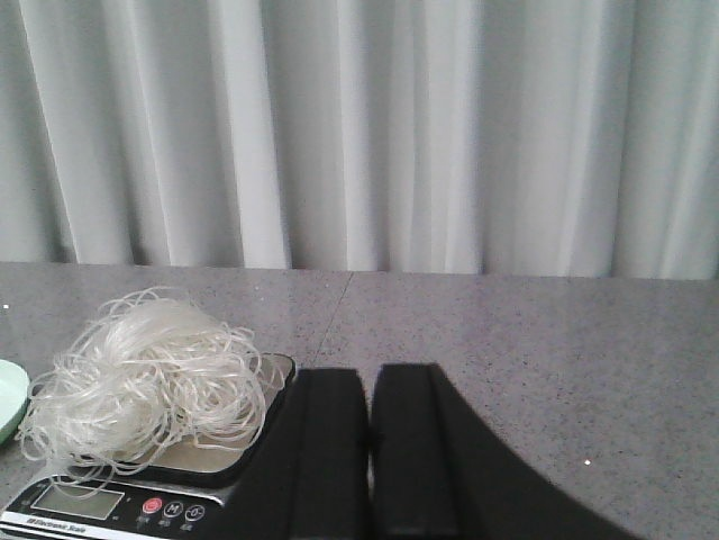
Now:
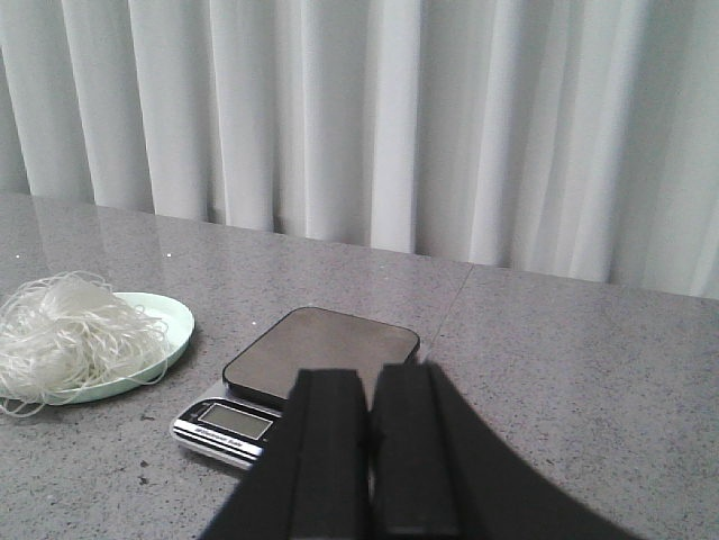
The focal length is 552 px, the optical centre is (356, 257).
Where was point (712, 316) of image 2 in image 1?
[580, 295]
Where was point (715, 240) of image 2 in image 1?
[573, 221]
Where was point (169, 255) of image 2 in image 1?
[6, 306]
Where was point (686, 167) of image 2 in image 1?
[539, 153]
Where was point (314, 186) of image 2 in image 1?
[173, 208]
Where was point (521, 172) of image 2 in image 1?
[388, 173]
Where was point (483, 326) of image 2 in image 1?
[365, 337]
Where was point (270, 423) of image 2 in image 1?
[121, 496]
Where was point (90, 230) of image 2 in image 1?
out of view
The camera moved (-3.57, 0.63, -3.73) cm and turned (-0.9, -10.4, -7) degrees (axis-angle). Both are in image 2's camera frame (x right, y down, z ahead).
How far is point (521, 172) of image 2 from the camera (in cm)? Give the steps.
In image 1: (388, 173)
Lens distortion: small
With the camera's turn undone = (388, 173) rotated by (0.9, 10.4, 7) degrees = (502, 172)
Parallax in x = 502 - 521 = -19 px
Pixels from centre = 502 - 356 = 146 px
Depth = (focal length * move right - pixels from centre * move ahead) / parallax = (552 * (-3.57) - 146 * (-3.73)) / (-19) = (-1970.64 - (-544.58)) / (-19) = -1426.06 / (-19) = 75.1 cm
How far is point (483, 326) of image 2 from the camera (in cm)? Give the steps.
In image 1: (365, 337)
Lens distortion: small
With the camera's turn undone = (365, 337) rotated by (0.9, 10.4, 7) degrees = (457, 336)
Parallax in x = 457 - 483 = -26 px
Pixels from centre = 457 - 356 = 101 px
Depth = (focal length * move right - pixels from centre * move ahead) / parallax = (552 * (-3.57) - 101 * (-3.73)) / (-26) = (-1970.64 - (-376.73)) / (-26) = -1593.91 / (-26) = 61.3 cm
